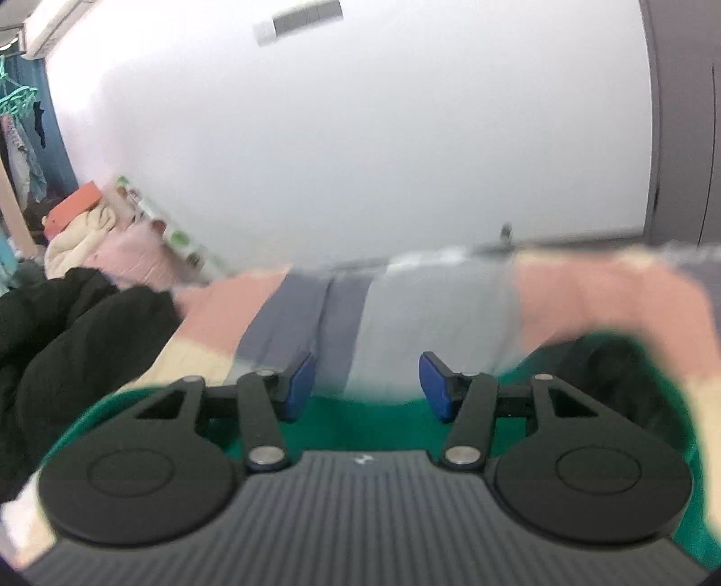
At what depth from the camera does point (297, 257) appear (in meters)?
1.571

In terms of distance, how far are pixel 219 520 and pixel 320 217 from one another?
1.444m

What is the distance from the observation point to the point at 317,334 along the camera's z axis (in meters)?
0.336

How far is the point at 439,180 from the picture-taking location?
125.8 centimetres

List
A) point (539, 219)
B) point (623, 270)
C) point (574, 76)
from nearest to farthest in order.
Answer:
point (623, 270)
point (574, 76)
point (539, 219)

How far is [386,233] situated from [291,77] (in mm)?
769

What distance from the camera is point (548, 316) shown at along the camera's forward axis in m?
0.252

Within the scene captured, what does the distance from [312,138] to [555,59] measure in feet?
3.283

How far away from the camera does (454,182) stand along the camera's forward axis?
4.118 ft

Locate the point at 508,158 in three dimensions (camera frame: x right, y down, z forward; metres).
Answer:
(0.547, -0.484, 1.151)

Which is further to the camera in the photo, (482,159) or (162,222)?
(162,222)

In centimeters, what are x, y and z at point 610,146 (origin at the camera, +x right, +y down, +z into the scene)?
(98.5, -55.4, 100.6)

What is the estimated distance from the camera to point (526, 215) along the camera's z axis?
1273 mm

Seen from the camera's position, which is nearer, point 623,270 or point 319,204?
point 623,270

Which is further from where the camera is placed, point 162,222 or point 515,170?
point 162,222

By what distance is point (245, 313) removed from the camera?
1.298 feet

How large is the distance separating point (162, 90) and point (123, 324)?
52.37 inches

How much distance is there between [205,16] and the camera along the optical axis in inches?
36.71

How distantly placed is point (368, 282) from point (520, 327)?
17.4 centimetres

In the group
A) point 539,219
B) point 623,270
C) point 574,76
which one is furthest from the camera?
point 539,219

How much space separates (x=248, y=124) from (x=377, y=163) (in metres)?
0.562

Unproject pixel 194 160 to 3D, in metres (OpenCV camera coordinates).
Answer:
(-0.785, -0.564, 1.316)

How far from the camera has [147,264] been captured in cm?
125.5
